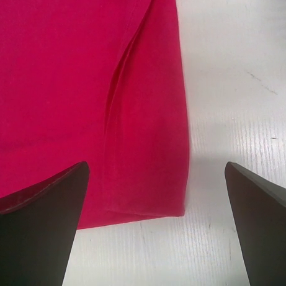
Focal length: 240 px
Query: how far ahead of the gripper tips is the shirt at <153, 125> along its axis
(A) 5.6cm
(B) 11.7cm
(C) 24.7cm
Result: B
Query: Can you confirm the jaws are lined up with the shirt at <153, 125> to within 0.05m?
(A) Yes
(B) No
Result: B
